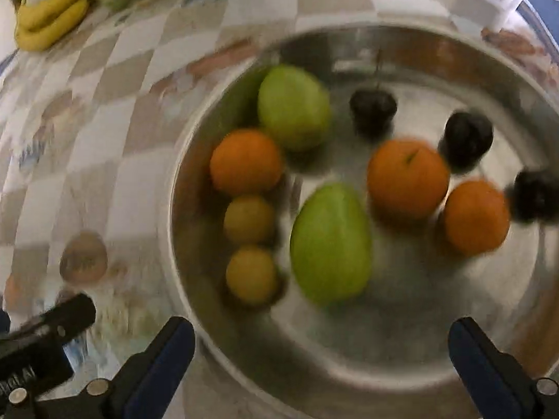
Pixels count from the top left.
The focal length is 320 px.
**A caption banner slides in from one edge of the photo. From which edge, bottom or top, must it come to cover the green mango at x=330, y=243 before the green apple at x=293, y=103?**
bottom

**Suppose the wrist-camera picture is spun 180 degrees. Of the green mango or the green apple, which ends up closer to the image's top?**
the green mango

